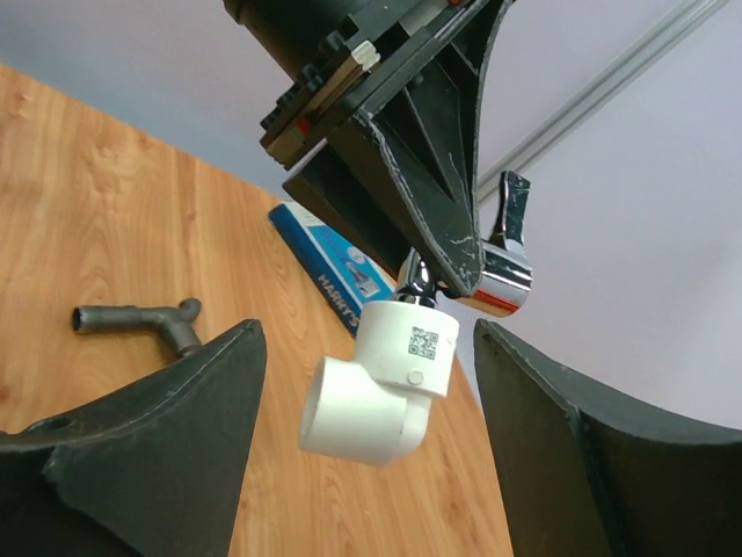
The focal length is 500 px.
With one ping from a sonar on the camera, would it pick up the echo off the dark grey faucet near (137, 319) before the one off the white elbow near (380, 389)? No
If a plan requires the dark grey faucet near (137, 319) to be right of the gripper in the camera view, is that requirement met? No
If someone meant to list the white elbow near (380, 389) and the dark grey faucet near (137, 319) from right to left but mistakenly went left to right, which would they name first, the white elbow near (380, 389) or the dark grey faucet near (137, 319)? The dark grey faucet
